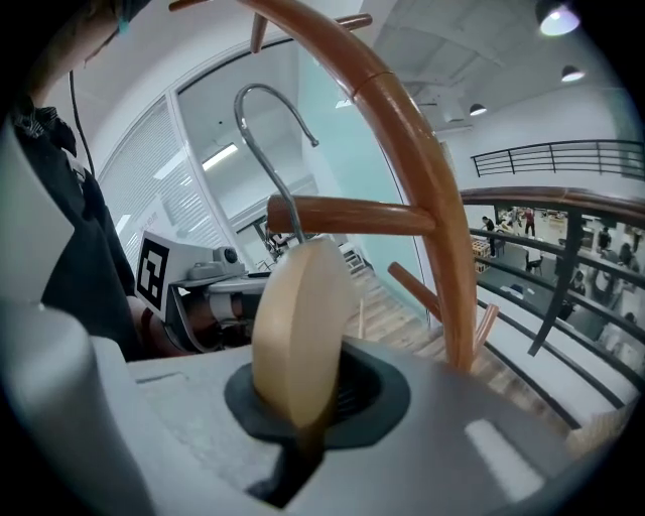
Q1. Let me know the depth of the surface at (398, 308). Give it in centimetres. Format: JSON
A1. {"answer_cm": 146.0}

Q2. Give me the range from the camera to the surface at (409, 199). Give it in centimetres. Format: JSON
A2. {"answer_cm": 8.3}

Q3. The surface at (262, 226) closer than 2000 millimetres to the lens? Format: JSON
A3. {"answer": false}

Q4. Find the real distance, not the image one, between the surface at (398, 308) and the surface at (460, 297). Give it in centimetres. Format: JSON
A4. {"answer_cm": 161.8}

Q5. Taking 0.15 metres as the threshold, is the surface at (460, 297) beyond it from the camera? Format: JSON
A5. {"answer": false}

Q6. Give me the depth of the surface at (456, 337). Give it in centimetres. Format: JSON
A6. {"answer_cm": 10.7}

